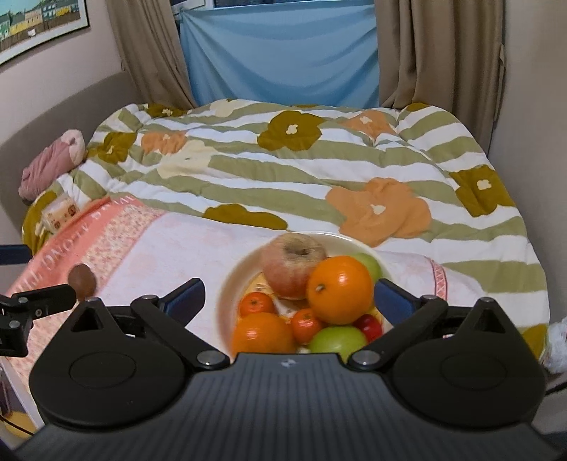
Which is nearer to us in this shot, the point at column 130, row 96 or the point at column 488, row 326? the point at column 488, row 326
The point at column 354, row 128 — depth? around 95.5 cm
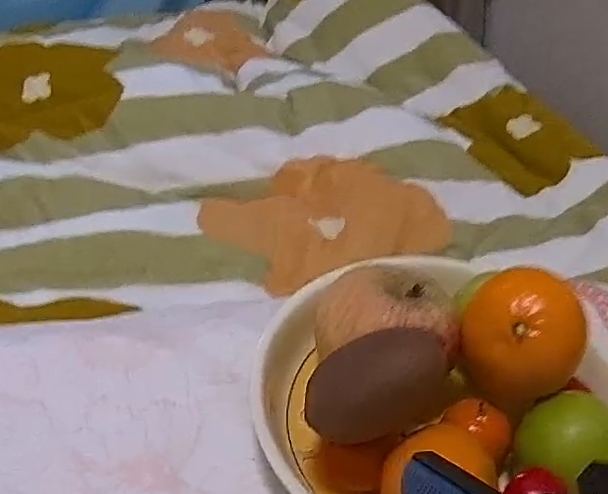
Which is nearer to us in this shot, the point at column 191, row 423 or the point at column 123, row 170? the point at column 191, row 423
The point at column 185, row 213 — depth? around 77.0 cm
